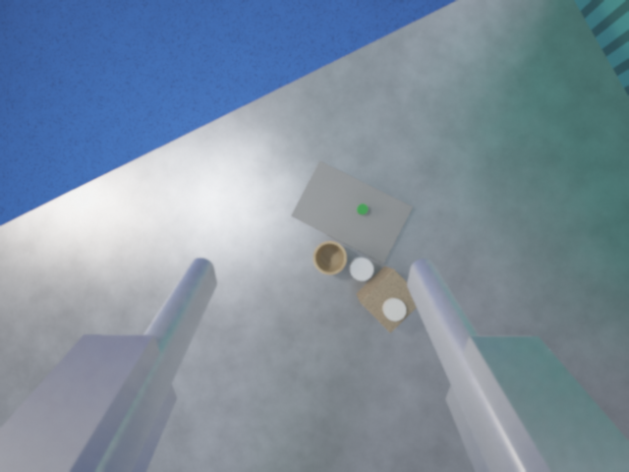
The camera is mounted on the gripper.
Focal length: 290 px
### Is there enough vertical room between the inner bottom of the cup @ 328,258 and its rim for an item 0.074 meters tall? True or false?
False

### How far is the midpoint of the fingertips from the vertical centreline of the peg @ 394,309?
0.111 meters

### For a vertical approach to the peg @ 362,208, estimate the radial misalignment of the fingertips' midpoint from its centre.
0.090 meters

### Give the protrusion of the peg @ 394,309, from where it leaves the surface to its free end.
0.008 meters

